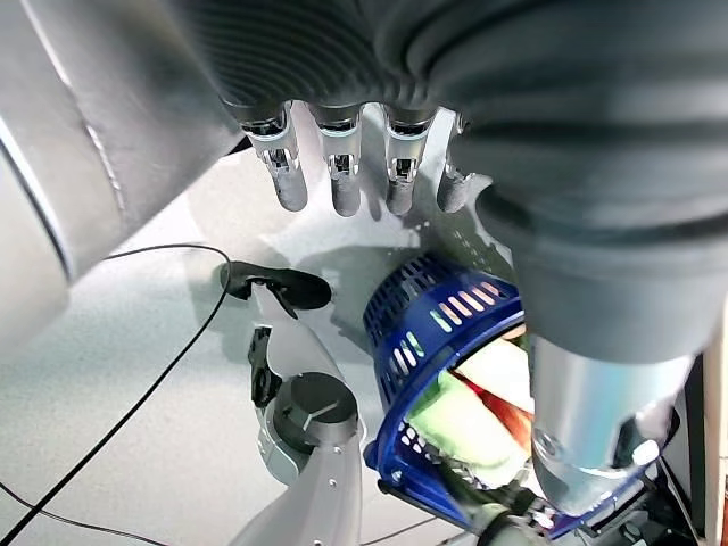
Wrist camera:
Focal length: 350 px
The spot at pixel (353, 155) or the spot at pixel (463, 408), farther from camera?
I'd go with the spot at pixel (463, 408).

If I'm looking through this camera, how far away is the spot at pixel (84, 256)?
Looks like 0.121 m.

How much further away from here is the spot at pixel (262, 239) than the spot at pixel (451, 155)?
Something like 0.563 m.

Now find how far the spot at pixel (681, 308) is from the spot at pixel (262, 239).
About 0.636 m apart.

is the spot at pixel (540, 135) closer than 0.02 m to the camera
no

Is the spot at pixel (681, 308) less than 0.04 m out from the lens?
no

how far the spot at pixel (451, 155) from the spot at pixel (84, 256)
0.124 m or so.

